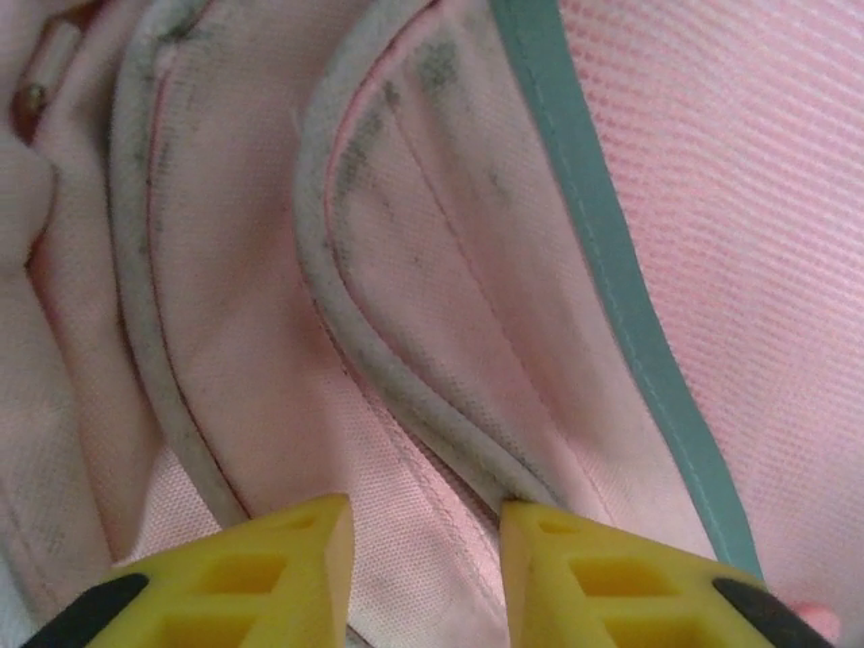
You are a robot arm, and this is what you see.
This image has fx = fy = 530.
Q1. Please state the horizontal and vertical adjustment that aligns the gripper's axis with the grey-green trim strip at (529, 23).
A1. right: 1.6 cm and up: 7.9 cm

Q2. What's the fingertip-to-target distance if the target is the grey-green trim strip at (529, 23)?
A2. 8.6 cm

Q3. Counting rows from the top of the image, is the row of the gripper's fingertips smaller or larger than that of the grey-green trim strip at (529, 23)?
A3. larger

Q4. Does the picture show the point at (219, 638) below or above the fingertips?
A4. below

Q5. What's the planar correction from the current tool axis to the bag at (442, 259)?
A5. right: 0.2 cm and up: 4.2 cm

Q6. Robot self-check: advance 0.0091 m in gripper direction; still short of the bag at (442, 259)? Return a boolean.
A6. true

